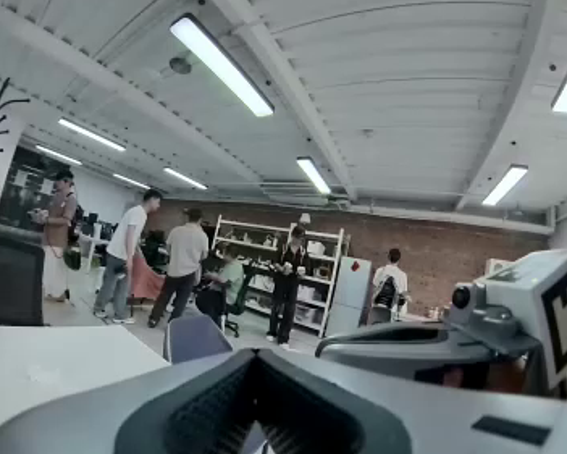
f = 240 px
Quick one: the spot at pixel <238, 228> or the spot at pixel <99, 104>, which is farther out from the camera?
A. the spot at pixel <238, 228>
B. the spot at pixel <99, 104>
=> A
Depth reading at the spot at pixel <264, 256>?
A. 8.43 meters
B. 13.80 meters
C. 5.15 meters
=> C
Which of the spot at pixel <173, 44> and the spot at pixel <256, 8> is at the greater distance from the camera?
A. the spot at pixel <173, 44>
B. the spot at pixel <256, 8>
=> A
